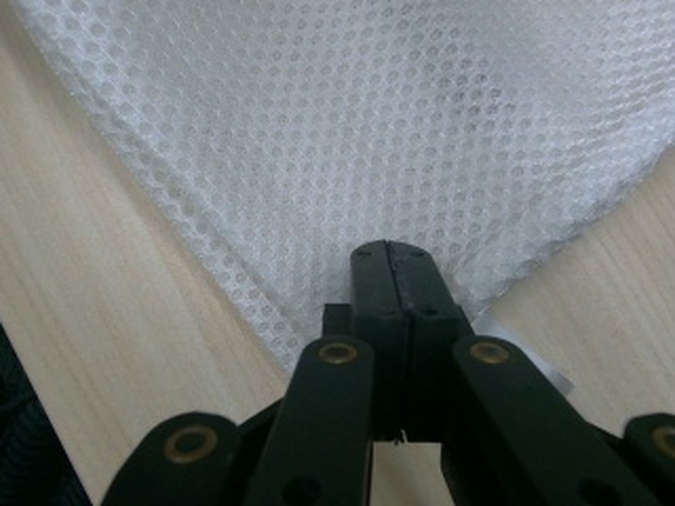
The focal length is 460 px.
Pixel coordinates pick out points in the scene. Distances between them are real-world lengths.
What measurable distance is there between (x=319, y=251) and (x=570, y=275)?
0.064 metres

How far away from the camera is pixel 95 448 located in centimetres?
11.5

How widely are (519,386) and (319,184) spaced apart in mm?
65

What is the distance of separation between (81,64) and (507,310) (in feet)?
0.375

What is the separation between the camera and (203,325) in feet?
0.384

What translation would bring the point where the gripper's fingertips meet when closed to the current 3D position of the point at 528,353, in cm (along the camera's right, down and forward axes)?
(3.6, 1.8, 0.0)

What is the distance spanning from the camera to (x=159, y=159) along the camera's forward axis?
4.14 inches

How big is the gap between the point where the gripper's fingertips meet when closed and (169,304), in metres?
0.055

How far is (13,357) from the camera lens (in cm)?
13.3

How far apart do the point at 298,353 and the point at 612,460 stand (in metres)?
0.068

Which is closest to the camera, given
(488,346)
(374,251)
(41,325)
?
(488,346)

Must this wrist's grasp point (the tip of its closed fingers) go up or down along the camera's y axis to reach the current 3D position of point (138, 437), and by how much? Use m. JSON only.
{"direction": "down", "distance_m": 0.040}

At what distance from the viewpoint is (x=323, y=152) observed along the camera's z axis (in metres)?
0.106

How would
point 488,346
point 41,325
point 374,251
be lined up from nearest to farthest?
1. point 488,346
2. point 374,251
3. point 41,325

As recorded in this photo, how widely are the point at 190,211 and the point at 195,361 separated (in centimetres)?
3.9

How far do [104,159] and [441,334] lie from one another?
0.102 m

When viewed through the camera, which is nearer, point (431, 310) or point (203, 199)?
point (431, 310)

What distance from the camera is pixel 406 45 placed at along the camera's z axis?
0.105 m

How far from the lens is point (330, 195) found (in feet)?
0.343

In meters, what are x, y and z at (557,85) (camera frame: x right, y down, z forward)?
(0.051, -0.039, 0.104)

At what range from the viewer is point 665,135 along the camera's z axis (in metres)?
0.100

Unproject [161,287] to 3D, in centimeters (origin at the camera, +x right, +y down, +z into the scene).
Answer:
(-4.5, 0.9, 11.9)

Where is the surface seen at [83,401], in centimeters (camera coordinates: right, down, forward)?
(-6.4, 3.8, 11.7)

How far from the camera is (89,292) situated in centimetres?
11.9

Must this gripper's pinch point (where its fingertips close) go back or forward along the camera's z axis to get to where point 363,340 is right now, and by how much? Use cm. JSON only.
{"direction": "back", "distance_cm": 4.4}

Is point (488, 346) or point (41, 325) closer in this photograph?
point (488, 346)
